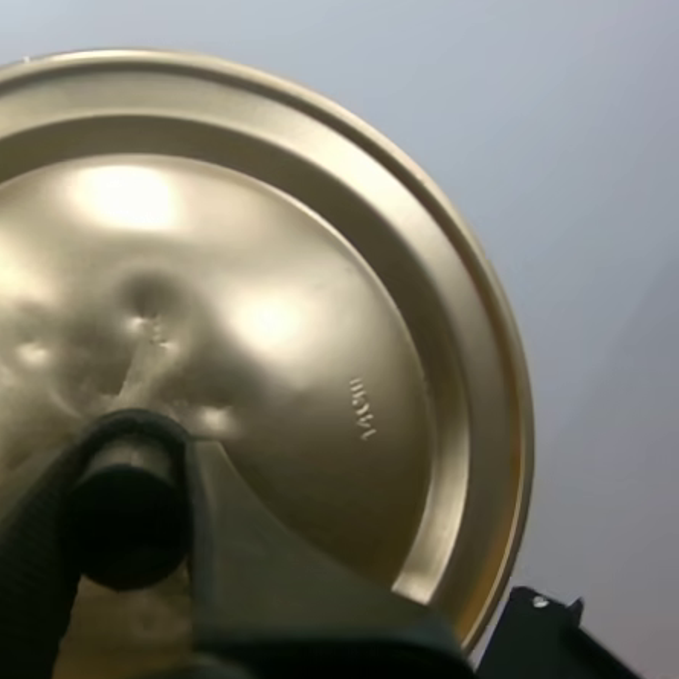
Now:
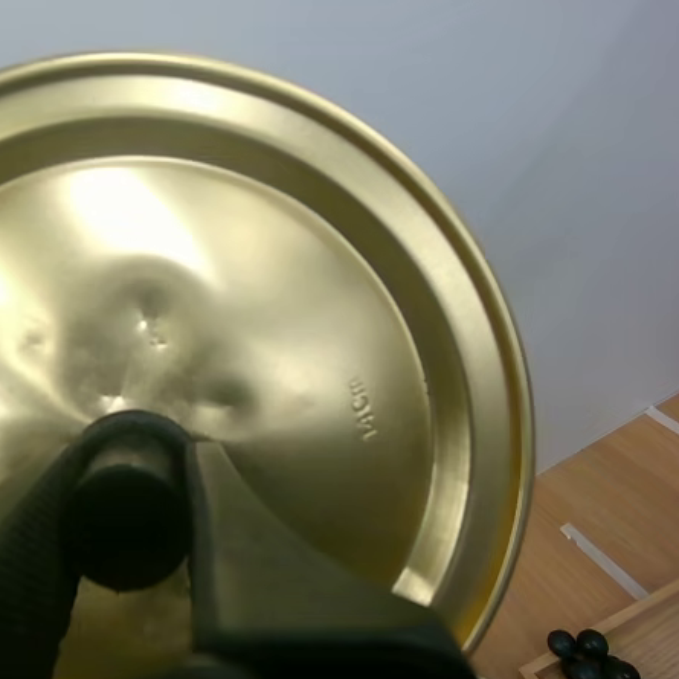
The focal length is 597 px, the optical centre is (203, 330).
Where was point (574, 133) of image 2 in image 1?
[629, 354]
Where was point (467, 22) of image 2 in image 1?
[514, 271]
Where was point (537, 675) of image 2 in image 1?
out of view
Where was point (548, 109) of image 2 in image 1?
[599, 335]
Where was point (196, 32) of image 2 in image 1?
hidden
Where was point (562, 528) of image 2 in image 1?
out of view
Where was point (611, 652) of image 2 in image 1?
out of view
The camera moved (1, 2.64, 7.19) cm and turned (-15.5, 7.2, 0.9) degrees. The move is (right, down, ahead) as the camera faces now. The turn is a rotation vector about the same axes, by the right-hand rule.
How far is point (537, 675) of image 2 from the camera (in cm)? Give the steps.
In image 1: out of view, so can't triangulate
Estimated depth ≈ 47.5 cm
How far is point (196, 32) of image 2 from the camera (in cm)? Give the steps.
In image 1: hidden, so can't triangulate
Estimated depth ≈ 31.9 cm
